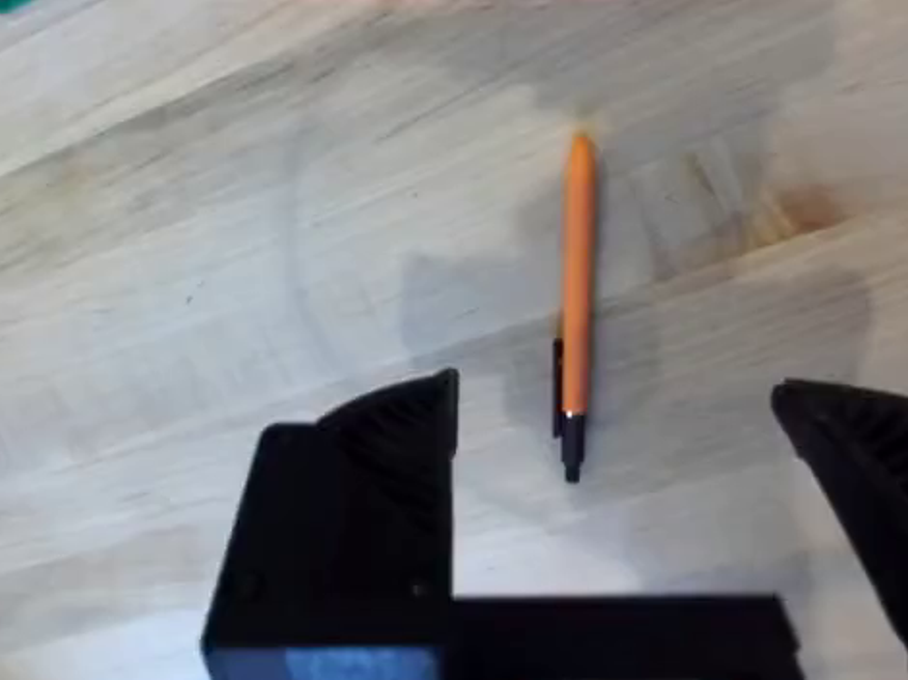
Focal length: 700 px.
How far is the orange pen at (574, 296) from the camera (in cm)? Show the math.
True size ≈ 14.6 cm
Edges: (567, 479), (582, 134)
Size in the image = √((582 - 567)² + (479 - 134)²) = 345 px
Depth = focal length · true size / size in the image = 700 · 14.6 / 345 = 29.6 cm
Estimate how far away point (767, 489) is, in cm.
30.4
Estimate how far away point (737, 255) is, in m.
0.28
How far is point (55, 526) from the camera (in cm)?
36.7
